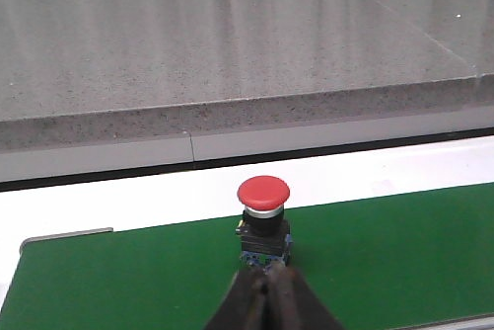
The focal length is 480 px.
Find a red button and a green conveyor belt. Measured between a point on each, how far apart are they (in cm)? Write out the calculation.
Red button: pixel (264, 192), depth ≈ 35.5 cm
Green conveyor belt: pixel (100, 305), depth ≈ 36.1 cm
Offset across the image ≈ 14.8 cm
Depth offset = 36.1 - 35.5 = 0.6 cm
Total distance = √(offset across the image² + depth offset²) = √(14.8² + 0.6²) = 14.8 cm
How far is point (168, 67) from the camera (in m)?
0.678
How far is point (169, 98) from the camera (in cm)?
59.4
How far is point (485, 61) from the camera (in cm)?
65.8
